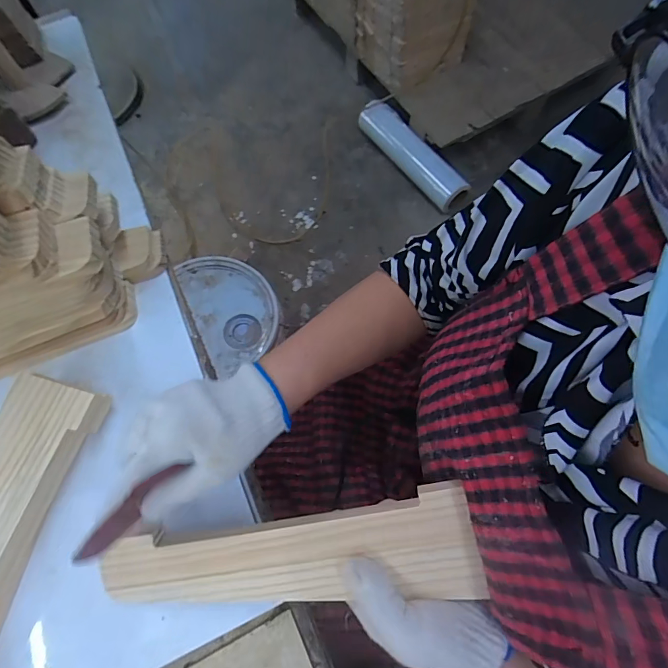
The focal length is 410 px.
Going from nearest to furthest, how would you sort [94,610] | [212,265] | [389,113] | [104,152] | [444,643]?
1. [444,643]
2. [94,610]
3. [104,152]
4. [212,265]
5. [389,113]

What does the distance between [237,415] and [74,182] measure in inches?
9.89

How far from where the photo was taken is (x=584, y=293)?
0.220 metres

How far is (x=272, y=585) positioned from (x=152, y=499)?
11.2cm

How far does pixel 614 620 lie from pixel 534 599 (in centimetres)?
4.5

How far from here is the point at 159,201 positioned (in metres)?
1.317

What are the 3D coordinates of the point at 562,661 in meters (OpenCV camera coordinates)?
(0.121, 0.173, 0.215)

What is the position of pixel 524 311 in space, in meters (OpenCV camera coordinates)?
(0.117, -0.014, 0.249)

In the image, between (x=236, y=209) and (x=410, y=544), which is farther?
(x=236, y=209)

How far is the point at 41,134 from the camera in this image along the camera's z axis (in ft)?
1.829

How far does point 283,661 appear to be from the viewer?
1.066 ft

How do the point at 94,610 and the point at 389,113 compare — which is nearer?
the point at 94,610

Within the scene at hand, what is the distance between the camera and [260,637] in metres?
0.332

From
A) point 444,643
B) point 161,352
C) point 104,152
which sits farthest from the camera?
point 104,152

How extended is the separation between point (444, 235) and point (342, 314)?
0.109 meters

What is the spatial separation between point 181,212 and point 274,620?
4.134 feet

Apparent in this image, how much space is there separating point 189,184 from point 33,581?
49.33 inches

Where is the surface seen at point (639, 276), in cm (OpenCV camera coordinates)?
(15.0, -2.8, 20.0)

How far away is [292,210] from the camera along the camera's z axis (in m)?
1.307

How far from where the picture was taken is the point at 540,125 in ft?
4.327

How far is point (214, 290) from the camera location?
0.911 meters

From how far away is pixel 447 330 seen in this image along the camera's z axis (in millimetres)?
329

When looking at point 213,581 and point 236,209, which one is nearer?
point 213,581
